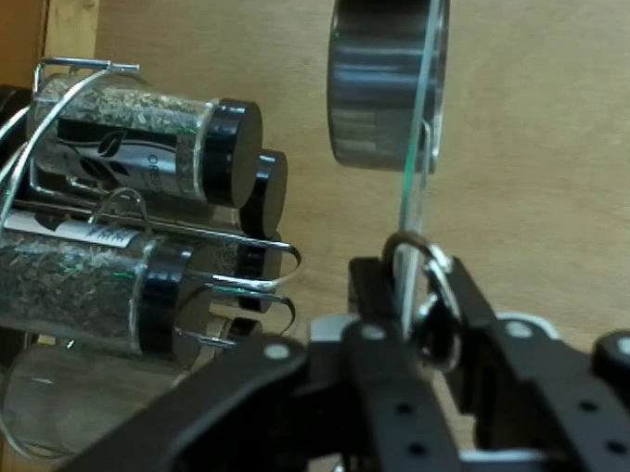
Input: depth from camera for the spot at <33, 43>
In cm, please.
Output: 49.2 cm
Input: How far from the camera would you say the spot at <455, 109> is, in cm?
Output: 49.5 cm
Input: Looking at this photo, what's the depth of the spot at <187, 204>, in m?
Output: 0.292 m
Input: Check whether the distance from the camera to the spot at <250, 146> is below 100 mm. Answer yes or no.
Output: no
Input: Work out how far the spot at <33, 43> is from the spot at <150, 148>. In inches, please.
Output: 11.4 in
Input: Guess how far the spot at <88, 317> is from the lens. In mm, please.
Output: 237 mm
